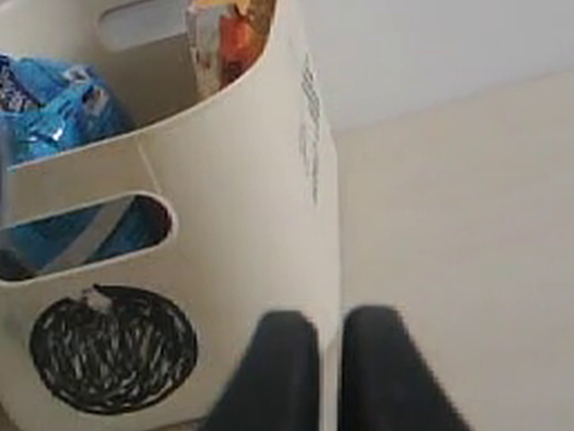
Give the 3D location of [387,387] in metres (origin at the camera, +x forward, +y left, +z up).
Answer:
(0.098, -0.009, -0.015)

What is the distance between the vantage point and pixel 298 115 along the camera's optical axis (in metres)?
0.49

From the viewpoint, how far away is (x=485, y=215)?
54.8 centimetres

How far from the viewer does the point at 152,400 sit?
1.552 feet

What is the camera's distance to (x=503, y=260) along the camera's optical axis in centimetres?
51.2

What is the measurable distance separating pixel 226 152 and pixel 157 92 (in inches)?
9.50

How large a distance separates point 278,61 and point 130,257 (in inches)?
3.92

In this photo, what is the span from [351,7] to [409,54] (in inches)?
1.82

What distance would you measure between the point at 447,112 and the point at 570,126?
85 mm

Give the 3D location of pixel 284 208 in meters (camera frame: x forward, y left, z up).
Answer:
(0.454, 0.001, 0.003)

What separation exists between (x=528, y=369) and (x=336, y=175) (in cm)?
19.1

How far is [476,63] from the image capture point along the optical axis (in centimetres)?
65.0

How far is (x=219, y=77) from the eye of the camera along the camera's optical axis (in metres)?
0.47

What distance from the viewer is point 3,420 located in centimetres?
53.5

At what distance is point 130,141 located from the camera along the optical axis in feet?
1.31

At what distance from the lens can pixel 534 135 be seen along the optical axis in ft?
1.97

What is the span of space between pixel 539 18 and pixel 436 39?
61 millimetres

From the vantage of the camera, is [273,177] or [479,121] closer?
[273,177]

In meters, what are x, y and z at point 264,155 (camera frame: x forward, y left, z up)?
(0.436, 0.009, 0.024)
